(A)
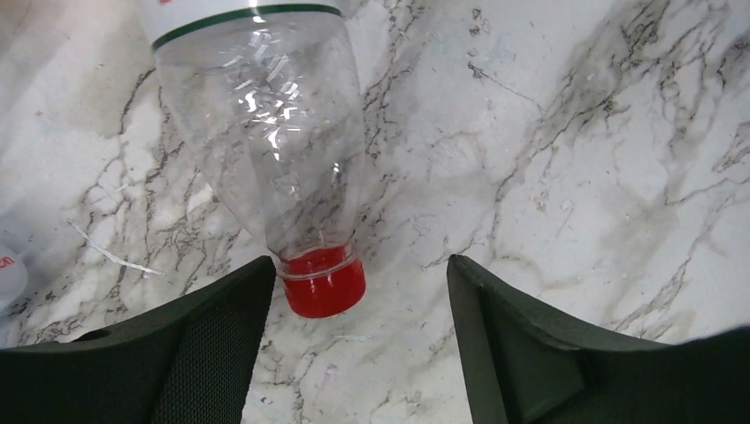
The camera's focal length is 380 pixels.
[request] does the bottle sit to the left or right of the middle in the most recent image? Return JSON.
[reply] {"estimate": "left"}
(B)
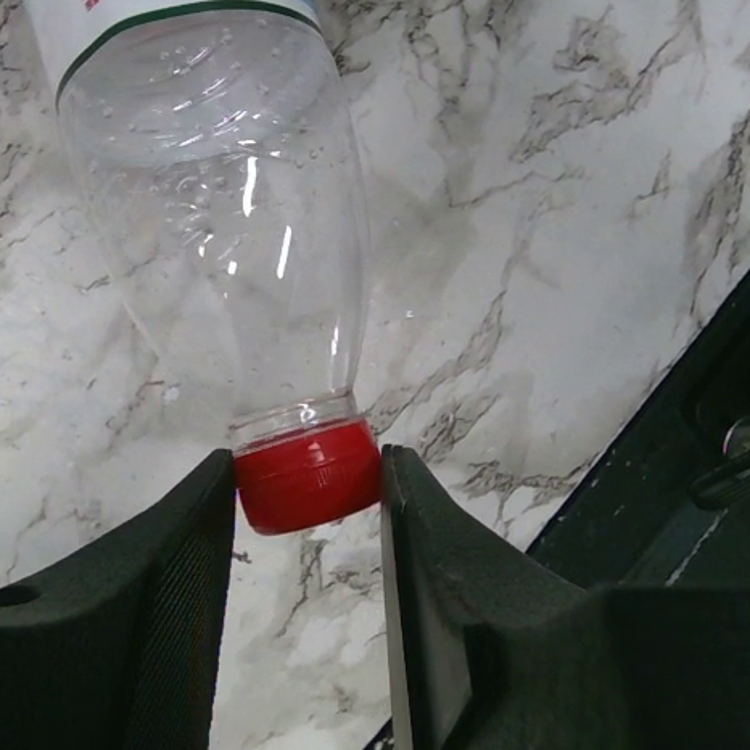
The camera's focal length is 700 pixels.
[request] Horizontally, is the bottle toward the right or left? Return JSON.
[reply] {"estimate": "left"}
